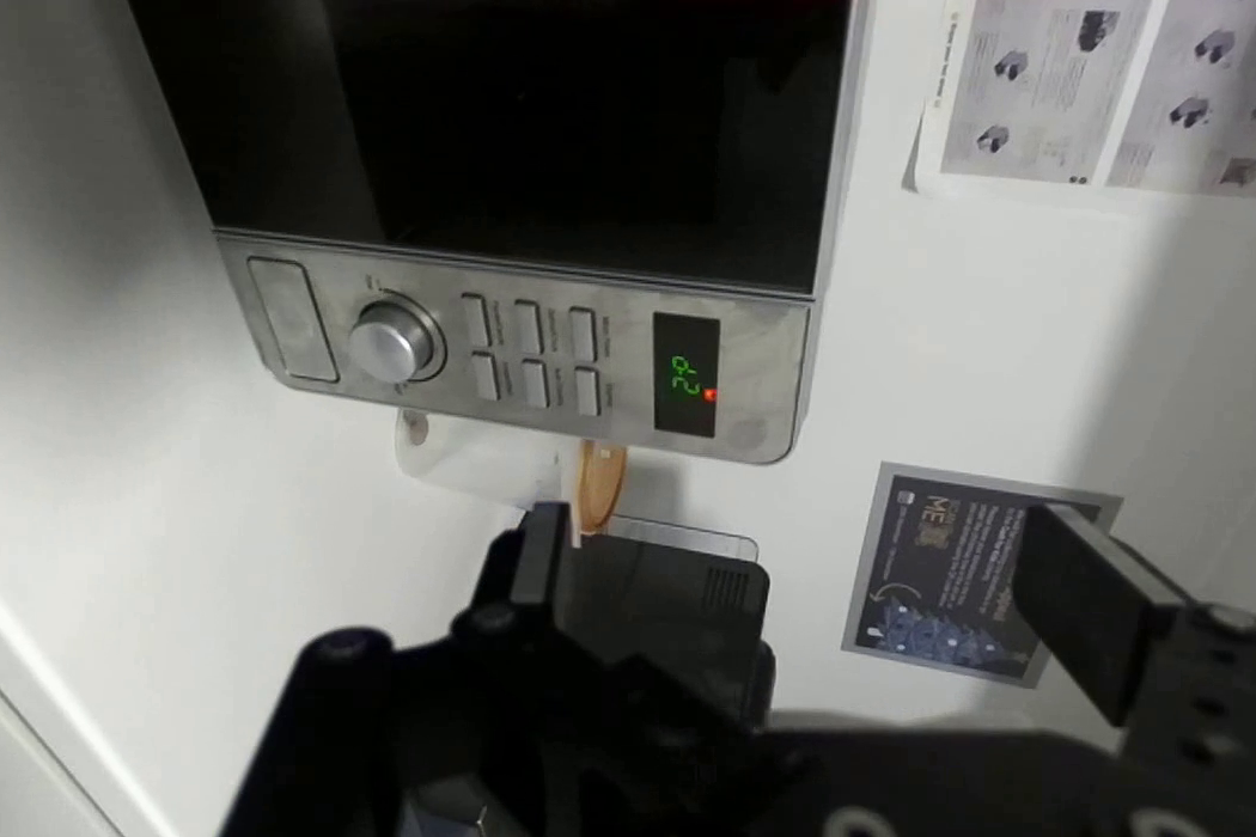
What does the round knob measure across?
a: 31 millimeters
b: 18 millimeters
c: 54 millimeters
d: 94 millimeters
-> a
Looking at the picture, what's the actual width of the display?
a: 25 millimeters
b: 53 millimeters
-> a
